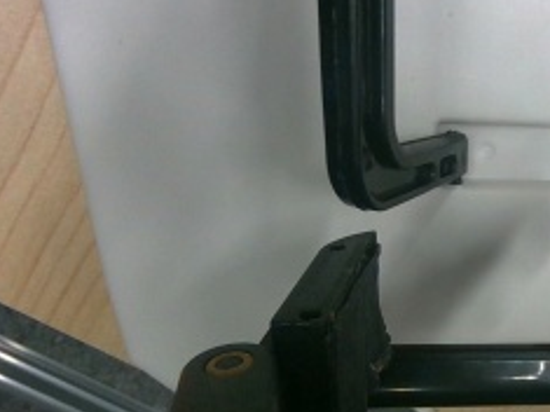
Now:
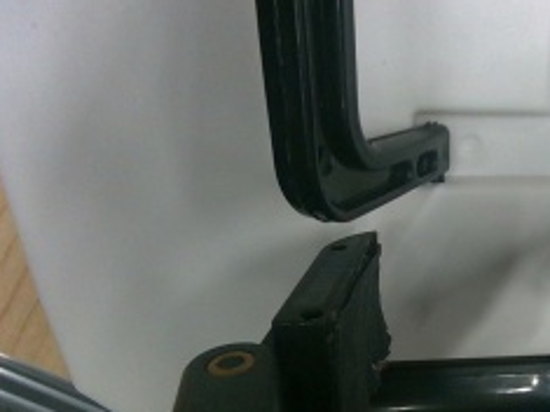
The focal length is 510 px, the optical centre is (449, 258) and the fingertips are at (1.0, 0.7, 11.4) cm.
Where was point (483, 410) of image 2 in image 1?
[487, 395]
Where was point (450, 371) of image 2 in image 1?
[457, 355]
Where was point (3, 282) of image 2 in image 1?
[65, 264]
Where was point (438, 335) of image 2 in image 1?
[448, 322]
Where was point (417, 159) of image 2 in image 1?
[440, 162]
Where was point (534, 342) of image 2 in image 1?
[538, 331]
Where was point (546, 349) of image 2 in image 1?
[549, 338]
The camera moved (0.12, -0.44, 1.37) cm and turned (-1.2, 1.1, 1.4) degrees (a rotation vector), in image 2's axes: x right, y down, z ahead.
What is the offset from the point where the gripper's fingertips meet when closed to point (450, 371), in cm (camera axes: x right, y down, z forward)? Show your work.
In image 1: (457, 355)
Lens distortion: small
Corrected for the turn = (457, 355) rotated by (1.2, -1.1, -1.4) degrees = (449, 344)
Disparity in y = 344 - 371 = -27 px
Pixels from centre = 344 - 258 = 86 px
Depth = (focal length * move down - pixels from centre * move ahead) / disparity = (510 * (-0.44) - 86 * 1.37) / (-27) = (-224.4 - 117.82) / (-27) = -342.22 / (-27) = 12.7 cm
Right of the camera = (x - centre x) * depth / focal length = (450 - 449) * 12.7 / 510 = 0.0 cm
Down from the camera = (y - centre y) * depth / focal length = (371 - 258) * 12.7 / 510 = 2.8 cm
From the fingertips = (right, down, depth) - fingertips = (0.0, 2.8, 12.7) - (1.0, 0.7, 11.4) = (-1.0, 2.1, 1.3) cm
Between the fingers? no
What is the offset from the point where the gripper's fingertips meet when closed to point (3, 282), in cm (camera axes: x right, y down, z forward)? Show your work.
In image 1: (65, 264)
Lens distortion: small
Corrected for the turn = (65, 264) rotated by (1.2, -1.1, -1.4) degrees = (50, 263)
Disparity in x = 50 - 3 = 47 px
Pixels from centre = 50 - 449 = -399 px
Depth = (focal length * move right - pixels from centre * move ahead) / disparity = (510 * 0.12 - (-399) * 1.37) / 47 = (61.2 - (-546.63)) / 47 = 607.83 / 47 = 12.9 cm
Right of the camera = (x - centre x) * depth / focal length = (3 - 449) * 12.9 / 510 = -11.3 cm
Down from the camera = (y - centre y) * depth / focal length = (282 - 258) * 12.9 / 510 = 0.6 cm
From the fingertips = (right, down, depth) - fingertips = (-11.3, 0.6, 12.9) - (1.0, 0.7, 11.4) = (-12.3, -0.1, 1.5) cm
Between the fingers? no
